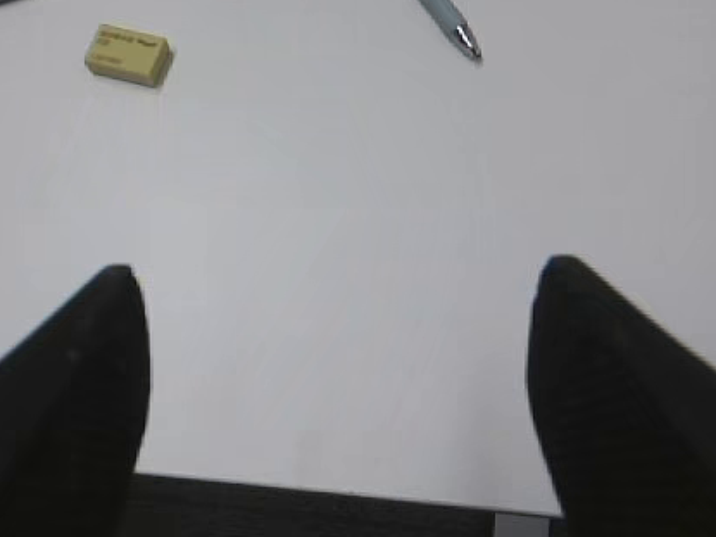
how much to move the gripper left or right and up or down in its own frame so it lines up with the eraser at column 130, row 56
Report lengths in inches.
Left: 3.6 inches / down: 1.8 inches
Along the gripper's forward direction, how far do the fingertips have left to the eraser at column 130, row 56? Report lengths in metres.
0.268 metres
